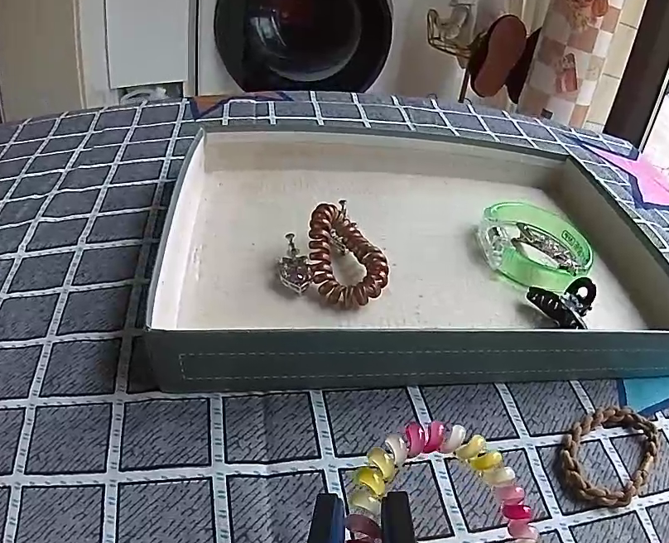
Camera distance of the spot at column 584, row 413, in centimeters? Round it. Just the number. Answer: 22
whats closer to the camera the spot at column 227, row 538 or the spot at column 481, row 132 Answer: spot at column 227, row 538
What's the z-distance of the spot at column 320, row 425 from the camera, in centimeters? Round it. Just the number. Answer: 20
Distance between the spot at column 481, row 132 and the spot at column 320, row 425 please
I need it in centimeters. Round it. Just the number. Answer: 40
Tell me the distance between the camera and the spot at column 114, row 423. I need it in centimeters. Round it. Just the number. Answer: 19
